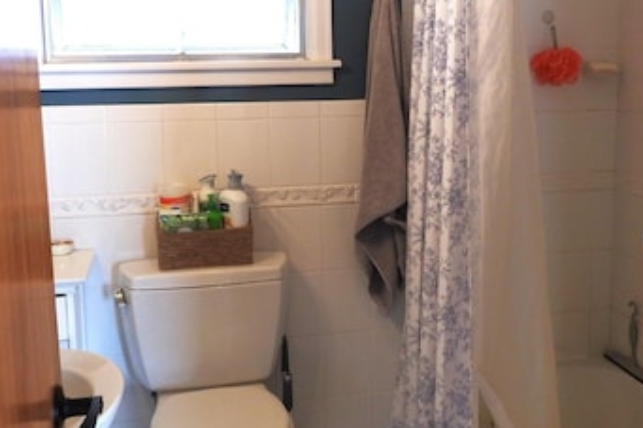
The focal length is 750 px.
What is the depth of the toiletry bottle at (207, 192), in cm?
224.0
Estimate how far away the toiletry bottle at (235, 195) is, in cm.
218.4
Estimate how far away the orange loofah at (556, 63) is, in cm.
243.7
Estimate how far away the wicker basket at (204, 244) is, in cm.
214.1
